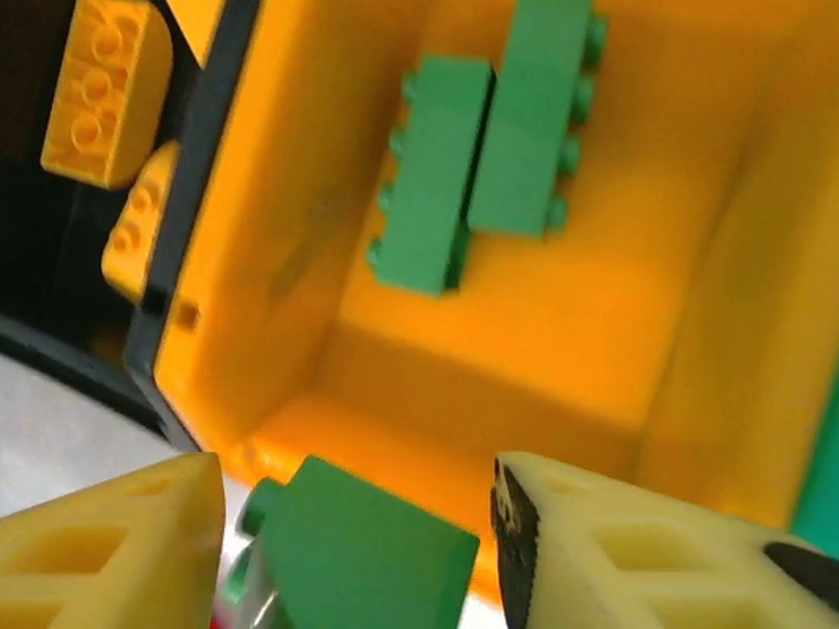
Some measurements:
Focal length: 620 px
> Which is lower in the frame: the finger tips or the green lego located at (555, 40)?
The finger tips.
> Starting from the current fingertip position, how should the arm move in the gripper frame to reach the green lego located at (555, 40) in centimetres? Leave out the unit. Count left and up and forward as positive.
[-5.1, +5.2, +9.5]
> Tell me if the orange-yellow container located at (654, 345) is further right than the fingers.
Yes.
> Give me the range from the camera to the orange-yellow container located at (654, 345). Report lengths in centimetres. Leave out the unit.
17.4
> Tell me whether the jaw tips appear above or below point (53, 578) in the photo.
Above.
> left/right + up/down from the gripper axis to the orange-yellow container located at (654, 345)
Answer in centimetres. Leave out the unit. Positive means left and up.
[-8.5, -2.8]
